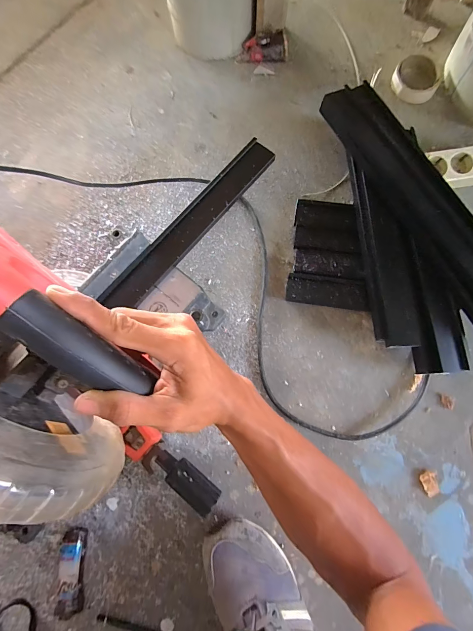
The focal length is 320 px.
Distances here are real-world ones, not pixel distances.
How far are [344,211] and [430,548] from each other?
0.53 meters

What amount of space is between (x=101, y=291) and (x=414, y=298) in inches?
18.23

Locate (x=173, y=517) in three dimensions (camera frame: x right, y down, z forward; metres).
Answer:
(-0.093, 0.299, 0.469)

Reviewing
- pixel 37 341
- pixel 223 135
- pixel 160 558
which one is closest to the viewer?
pixel 37 341

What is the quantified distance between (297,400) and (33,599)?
47.1 centimetres

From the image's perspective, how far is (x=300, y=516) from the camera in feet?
0.92

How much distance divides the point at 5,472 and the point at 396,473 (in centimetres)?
49.4

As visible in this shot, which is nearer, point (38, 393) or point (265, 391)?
point (38, 393)

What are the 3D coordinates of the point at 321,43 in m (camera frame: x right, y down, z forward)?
(0.176, -0.560, 0.652)

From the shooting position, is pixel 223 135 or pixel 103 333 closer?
pixel 103 333

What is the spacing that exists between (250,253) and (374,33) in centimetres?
54.4

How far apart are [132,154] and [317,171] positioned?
35.6 centimetres

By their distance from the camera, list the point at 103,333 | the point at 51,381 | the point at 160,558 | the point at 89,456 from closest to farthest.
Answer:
the point at 103,333
the point at 89,456
the point at 51,381
the point at 160,558

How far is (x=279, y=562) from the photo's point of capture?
416mm

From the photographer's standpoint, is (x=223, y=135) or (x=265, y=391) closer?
(x=265, y=391)

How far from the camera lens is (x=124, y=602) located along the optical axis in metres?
0.45

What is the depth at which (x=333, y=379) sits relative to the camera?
0.51 meters

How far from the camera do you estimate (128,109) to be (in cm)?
63.1

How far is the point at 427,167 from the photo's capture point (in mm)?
518

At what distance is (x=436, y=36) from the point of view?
25.53 inches

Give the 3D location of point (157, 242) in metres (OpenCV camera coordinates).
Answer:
(-0.118, -0.109, 0.471)

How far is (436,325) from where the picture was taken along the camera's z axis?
0.47 meters

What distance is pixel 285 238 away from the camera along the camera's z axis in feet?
1.85
